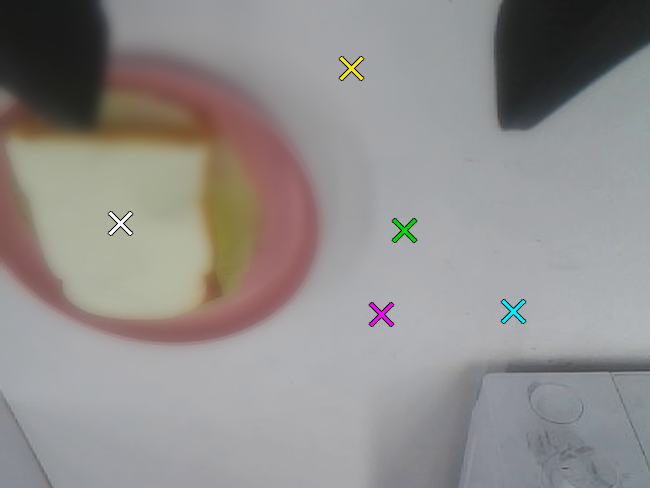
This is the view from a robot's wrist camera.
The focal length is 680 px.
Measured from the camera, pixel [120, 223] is 38.3 cm away.
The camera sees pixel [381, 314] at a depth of 49.9 cm.
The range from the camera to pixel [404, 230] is 45.0 cm.
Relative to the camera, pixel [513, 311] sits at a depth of 49.7 cm.
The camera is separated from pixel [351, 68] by 37.8 cm.
